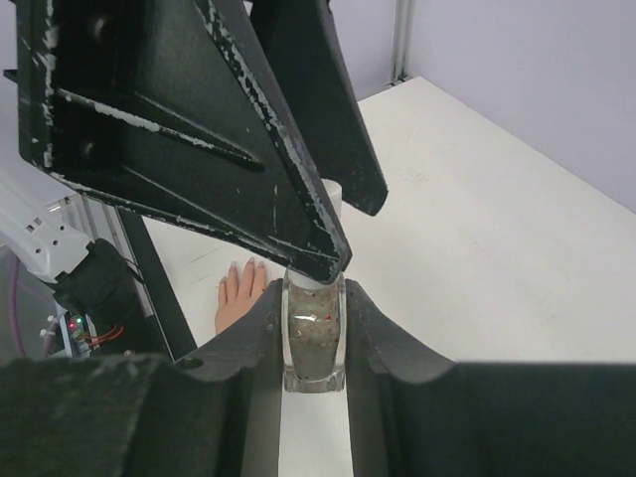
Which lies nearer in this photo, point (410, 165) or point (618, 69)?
point (618, 69)

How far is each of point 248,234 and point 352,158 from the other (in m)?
0.063

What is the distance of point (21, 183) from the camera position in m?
0.690

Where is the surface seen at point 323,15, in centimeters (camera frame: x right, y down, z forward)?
(0.2, -8.0, 13.5)

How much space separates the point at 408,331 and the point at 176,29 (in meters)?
0.503

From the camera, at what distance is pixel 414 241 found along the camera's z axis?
2.058ft

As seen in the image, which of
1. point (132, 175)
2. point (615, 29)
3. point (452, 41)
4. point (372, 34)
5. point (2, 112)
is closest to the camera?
point (132, 175)

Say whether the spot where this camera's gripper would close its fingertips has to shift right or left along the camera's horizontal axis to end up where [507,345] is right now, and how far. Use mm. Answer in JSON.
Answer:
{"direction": "right", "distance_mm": 252}

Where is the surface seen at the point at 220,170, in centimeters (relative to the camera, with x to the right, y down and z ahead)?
(-2.6, -1.9, 10.2)

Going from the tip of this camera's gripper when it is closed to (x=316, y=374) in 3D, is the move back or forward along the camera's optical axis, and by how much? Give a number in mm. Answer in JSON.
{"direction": "back", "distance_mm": 26}

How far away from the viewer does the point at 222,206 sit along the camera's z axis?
10.7 centimetres

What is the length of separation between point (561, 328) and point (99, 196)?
586 millimetres

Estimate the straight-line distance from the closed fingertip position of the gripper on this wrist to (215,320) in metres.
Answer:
0.417

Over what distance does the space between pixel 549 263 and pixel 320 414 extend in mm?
406

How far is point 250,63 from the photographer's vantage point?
85 mm

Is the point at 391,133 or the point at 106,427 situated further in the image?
the point at 391,133

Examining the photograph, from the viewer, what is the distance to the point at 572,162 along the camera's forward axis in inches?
26.89

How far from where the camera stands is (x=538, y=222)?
24.92 inches

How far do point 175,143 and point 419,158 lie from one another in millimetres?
698

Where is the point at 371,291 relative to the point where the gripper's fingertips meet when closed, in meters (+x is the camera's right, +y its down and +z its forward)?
(0.079, 0.054, 0.428)

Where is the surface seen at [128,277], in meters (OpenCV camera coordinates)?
(-0.290, 0.052, 0.588)

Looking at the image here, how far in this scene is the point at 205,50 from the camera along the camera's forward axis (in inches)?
3.52

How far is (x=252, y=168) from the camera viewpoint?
0.099 m

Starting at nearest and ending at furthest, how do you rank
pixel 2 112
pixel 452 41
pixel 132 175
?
pixel 132 175 < pixel 2 112 < pixel 452 41

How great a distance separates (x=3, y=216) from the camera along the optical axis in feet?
1.272

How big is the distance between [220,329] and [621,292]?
0.566 metres

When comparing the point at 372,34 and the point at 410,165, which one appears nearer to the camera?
the point at 410,165
